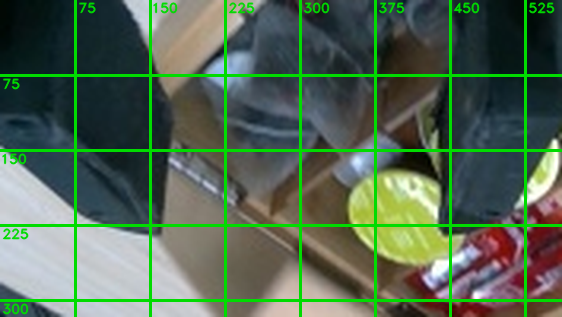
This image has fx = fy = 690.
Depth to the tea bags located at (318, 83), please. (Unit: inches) 10.4 inches
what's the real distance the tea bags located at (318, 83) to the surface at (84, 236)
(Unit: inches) 10.1 inches
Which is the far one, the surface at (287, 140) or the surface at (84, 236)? the surface at (84, 236)
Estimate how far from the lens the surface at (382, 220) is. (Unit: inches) 12.0 inches
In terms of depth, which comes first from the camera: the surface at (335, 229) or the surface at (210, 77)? the surface at (210, 77)
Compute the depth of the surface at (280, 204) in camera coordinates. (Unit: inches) 12.0 inches
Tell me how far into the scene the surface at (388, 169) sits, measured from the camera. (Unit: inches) 11.5 inches
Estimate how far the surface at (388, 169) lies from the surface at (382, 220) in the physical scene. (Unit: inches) 1.0 inches
